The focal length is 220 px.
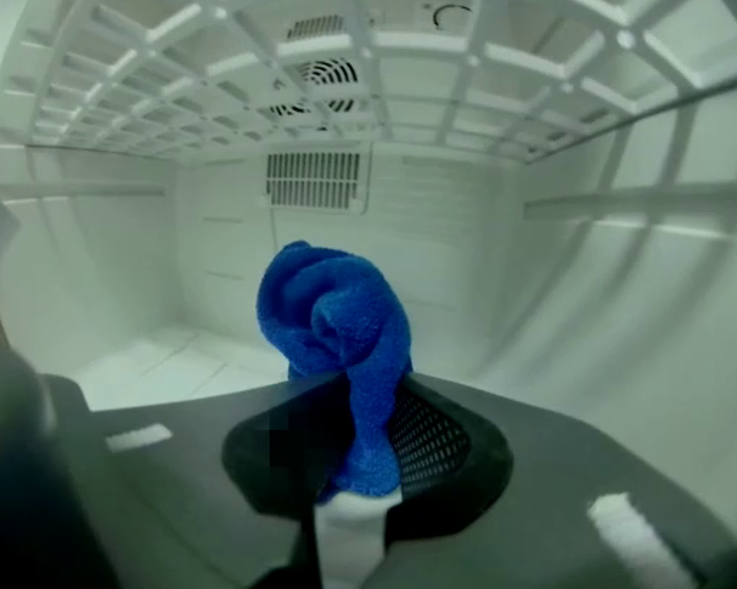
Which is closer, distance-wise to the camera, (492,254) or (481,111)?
(481,111)

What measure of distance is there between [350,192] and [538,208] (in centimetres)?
14.2

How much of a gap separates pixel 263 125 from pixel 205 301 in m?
0.21

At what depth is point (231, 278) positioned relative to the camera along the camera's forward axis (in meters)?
0.21

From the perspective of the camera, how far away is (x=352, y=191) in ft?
0.55

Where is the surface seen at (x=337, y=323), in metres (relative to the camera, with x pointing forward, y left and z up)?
(0.090, 0.013, -0.012)

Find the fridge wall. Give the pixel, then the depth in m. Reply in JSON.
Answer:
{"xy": [220, 238], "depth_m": 0.200}

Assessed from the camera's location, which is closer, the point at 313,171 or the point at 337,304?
the point at 337,304

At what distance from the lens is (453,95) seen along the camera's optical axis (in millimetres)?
64

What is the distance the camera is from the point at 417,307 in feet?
0.62

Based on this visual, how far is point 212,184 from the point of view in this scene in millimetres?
183

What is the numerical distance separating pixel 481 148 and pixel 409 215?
7.5 cm

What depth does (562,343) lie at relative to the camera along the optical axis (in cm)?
9.0

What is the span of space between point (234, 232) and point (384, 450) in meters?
0.22

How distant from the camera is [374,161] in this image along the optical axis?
15.6 cm

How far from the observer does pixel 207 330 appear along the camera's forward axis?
0.777 feet

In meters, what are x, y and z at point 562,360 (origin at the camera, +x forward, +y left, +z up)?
(0.088, -0.099, -0.037)

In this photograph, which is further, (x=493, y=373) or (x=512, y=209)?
(x=493, y=373)
